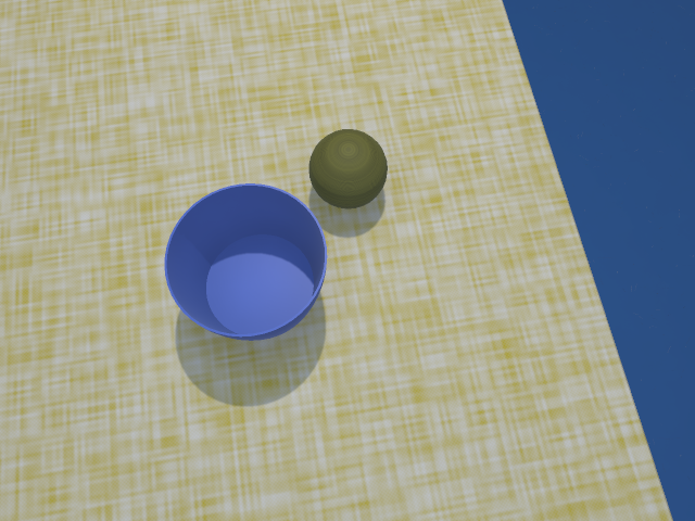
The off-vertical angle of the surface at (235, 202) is 8°.
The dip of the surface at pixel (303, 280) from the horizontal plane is 0°.
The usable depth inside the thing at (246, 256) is 7.0 centimeters.
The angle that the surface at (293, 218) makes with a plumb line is 9°.
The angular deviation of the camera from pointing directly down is 19°.
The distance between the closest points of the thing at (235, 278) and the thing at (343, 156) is 3.3 centimeters.
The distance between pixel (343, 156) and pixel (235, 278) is 13.6 centimeters.
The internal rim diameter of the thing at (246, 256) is 11.3 centimeters.
